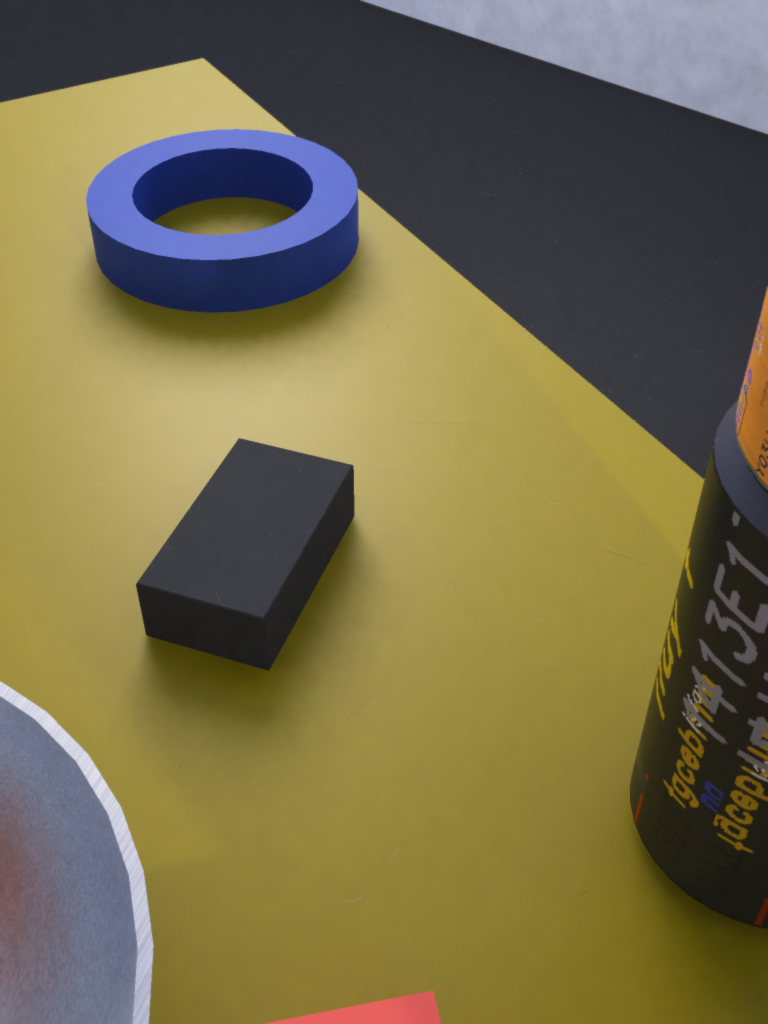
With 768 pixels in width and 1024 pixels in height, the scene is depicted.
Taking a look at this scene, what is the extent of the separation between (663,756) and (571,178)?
225.2cm

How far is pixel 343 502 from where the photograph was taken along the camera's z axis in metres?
0.37

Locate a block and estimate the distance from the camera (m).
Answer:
(248, 553), 0.345 m

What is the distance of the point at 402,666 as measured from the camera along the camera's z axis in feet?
1.13

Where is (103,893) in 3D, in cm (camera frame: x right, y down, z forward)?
(-6.0, 8.1, 25.4)

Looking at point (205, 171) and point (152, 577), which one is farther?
point (205, 171)

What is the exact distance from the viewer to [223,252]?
0.47m

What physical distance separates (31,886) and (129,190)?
1.049 ft

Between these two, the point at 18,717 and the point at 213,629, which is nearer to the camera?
the point at 18,717

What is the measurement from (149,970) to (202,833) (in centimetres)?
7.6

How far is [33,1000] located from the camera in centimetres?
25.8

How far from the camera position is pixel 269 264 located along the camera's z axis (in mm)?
468

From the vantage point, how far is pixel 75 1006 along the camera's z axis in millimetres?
250

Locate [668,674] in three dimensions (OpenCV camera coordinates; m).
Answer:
(0.063, 0.036, 0.265)

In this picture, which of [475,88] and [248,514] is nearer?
[248,514]

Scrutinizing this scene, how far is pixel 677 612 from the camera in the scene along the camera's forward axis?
0.26 m

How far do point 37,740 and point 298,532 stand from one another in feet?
0.35

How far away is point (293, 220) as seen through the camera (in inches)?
19.02
